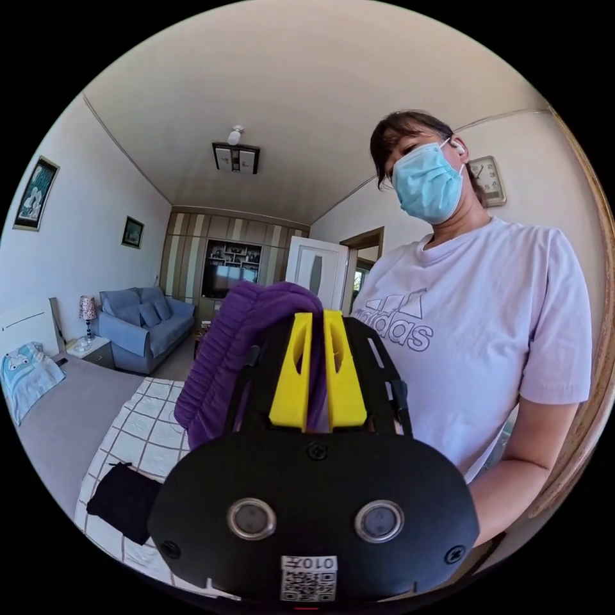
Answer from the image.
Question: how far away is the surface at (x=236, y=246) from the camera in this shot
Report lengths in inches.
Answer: 165.7 inches

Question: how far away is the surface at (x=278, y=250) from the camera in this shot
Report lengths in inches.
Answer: 179.5 inches

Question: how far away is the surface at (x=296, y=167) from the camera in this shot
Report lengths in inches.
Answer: 82.7 inches

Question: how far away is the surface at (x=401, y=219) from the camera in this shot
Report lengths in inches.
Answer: 62.8 inches

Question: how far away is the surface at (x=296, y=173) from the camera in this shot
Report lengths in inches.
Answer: 89.4 inches

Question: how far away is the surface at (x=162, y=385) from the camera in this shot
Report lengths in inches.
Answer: 41.8 inches

